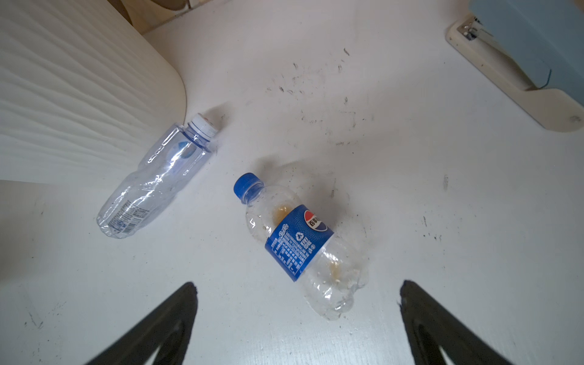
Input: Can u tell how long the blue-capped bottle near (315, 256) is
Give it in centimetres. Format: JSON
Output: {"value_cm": 15.5}
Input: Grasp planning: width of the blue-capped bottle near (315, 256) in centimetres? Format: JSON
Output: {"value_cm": 5.4}
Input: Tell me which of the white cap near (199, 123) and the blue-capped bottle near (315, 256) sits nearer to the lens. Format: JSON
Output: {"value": "blue-capped bottle"}
